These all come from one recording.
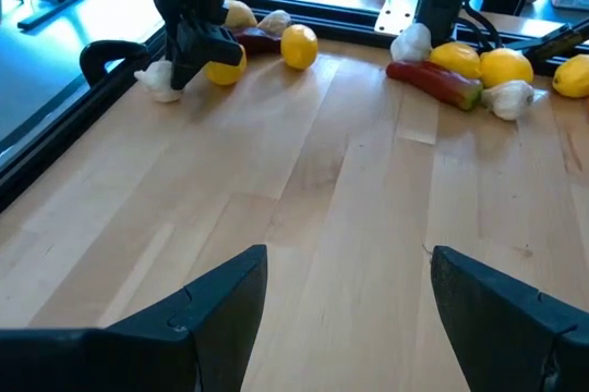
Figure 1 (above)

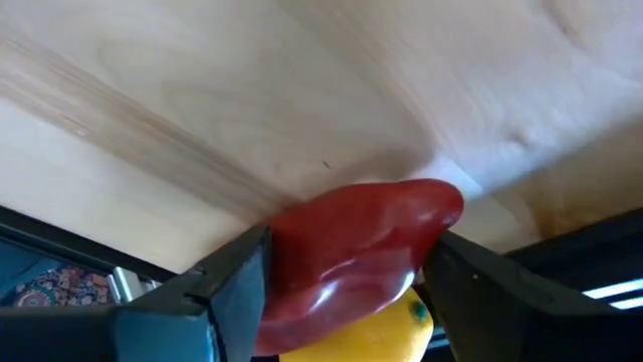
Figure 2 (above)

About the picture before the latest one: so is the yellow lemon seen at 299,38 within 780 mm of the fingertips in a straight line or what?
Yep.
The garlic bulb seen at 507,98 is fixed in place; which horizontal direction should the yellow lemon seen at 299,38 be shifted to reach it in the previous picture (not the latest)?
Right.
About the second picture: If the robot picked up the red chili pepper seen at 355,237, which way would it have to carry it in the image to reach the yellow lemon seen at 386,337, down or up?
Down.
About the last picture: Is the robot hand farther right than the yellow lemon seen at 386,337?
Nope.
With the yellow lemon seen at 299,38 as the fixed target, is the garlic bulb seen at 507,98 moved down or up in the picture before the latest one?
Up.
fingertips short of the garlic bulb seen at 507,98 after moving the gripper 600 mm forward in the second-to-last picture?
Nope.
